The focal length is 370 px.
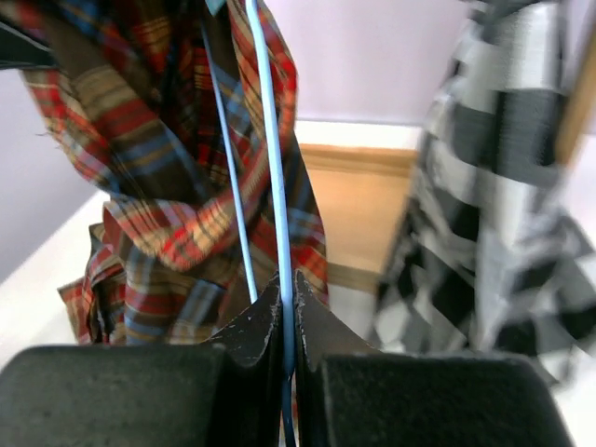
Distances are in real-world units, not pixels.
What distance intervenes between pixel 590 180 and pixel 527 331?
0.310 m

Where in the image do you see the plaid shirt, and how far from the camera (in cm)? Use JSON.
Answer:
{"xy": [168, 185], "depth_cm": 26.7}

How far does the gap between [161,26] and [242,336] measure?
24.4 cm

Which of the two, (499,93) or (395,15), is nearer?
(499,93)

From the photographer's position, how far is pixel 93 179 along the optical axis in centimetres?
24.1

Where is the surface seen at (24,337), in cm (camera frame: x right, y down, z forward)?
(-43.0, 17.5, 56.7)

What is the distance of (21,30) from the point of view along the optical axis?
21.1 cm

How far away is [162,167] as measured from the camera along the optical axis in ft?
0.858

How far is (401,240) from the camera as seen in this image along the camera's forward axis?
418mm

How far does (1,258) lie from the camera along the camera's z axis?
0.718 metres

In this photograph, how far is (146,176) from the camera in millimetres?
258

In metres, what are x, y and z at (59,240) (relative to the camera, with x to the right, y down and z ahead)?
(-0.476, 0.028, 0.719)

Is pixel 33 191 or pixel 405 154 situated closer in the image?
pixel 405 154

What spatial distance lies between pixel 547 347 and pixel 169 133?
1.255 feet

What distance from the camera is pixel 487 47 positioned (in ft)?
0.483

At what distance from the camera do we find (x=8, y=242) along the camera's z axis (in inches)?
28.58

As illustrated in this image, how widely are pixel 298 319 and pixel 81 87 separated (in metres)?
0.221

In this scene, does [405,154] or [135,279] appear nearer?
[135,279]
